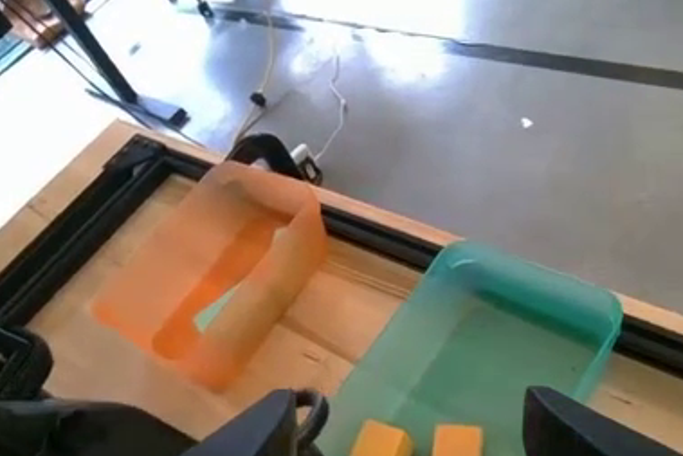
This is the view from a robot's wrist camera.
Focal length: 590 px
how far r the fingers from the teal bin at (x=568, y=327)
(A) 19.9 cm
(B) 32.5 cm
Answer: (B)
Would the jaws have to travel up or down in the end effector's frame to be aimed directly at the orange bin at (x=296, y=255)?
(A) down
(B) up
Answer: (A)
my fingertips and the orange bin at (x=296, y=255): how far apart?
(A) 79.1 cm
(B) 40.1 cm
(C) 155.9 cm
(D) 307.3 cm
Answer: (B)
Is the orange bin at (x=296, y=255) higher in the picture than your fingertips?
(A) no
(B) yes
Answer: (B)
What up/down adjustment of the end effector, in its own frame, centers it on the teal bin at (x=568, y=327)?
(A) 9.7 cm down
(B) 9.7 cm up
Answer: (A)
